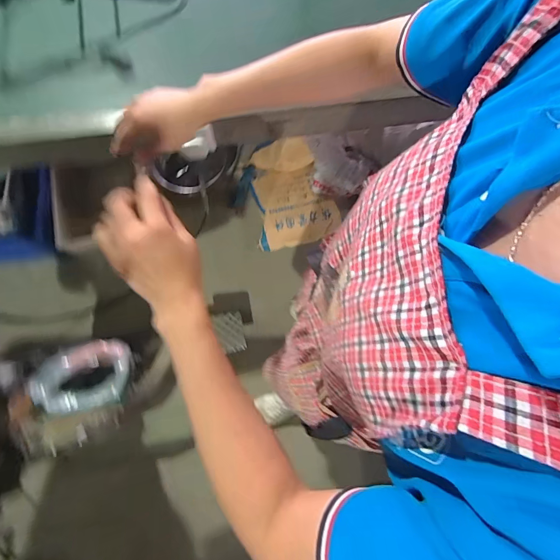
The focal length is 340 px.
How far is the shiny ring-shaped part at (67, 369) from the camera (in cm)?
64.7
